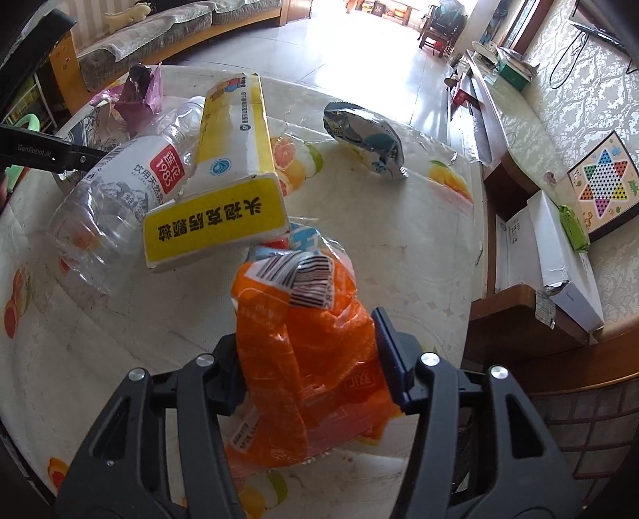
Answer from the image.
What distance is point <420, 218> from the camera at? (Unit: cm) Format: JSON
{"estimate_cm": 18.1}
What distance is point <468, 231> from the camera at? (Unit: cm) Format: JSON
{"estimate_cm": 18.7}
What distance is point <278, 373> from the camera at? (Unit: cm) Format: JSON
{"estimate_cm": 7.6}
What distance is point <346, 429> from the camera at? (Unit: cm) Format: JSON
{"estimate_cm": 8.4}
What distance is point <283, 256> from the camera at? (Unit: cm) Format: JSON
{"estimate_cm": 9.2}
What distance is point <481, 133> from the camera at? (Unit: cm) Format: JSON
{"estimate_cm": 61.7}
